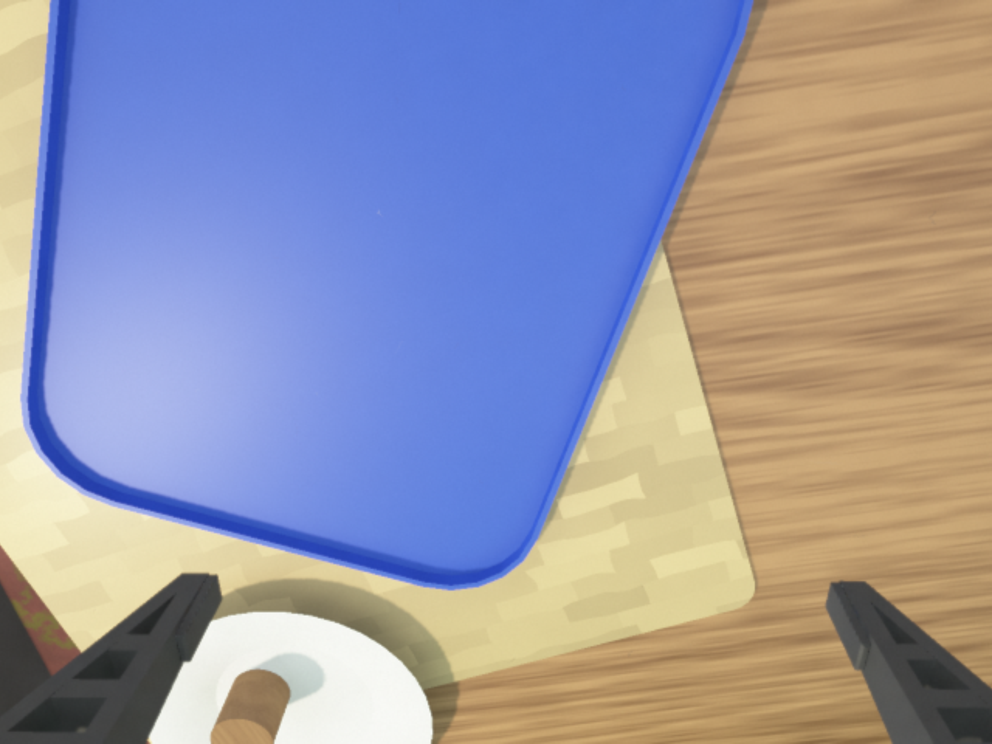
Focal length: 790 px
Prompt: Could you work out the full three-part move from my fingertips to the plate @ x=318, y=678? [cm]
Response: Left by 10.7 cm, down by 21.4 cm, forward by 17.9 cm.

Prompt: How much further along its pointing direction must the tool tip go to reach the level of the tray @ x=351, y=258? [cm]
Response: Approx. 18.5 cm.

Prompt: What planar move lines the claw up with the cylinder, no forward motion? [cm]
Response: Left by 13.2 cm, down by 20.8 cm.

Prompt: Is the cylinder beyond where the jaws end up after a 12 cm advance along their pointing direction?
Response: Yes.

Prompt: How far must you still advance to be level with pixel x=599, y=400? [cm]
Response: Approx. 18.7 cm.

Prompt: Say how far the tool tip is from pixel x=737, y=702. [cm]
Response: Approx. 32.1 cm.

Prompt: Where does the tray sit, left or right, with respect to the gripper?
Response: Left.

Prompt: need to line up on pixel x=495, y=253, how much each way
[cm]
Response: Left by 1.4 cm, up by 0.5 cm.

